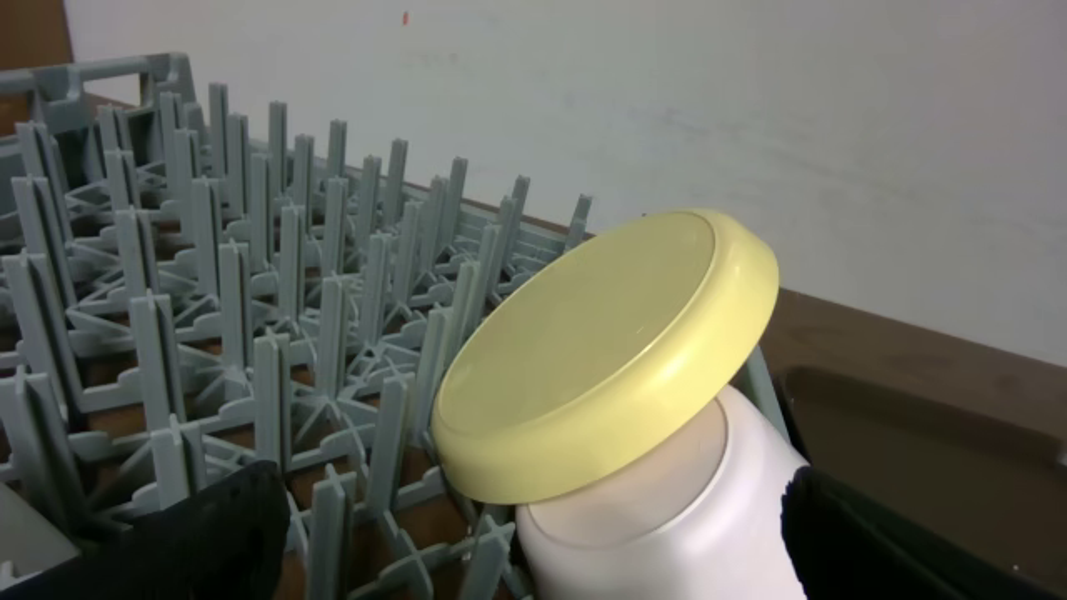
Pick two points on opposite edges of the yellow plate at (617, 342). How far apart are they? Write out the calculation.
Real size: about 16.1 cm
Edge pixels: (446, 472), (758, 238)
Apparent size = sqrt((758 - 446)^2 + (472 - 238)^2) = 390 px
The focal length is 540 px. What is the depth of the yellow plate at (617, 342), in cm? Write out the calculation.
Distance from the camera = focal length * real size / apparent size = 540 * 16.1 / 390 = 22.3 cm
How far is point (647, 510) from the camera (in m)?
0.169
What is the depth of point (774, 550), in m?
0.164
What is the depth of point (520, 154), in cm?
58.1
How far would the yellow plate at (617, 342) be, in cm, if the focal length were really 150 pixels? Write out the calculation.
Distance from the camera = focal length * real size / apparent size = 150 * 16.1 / 390 = 6.2 cm
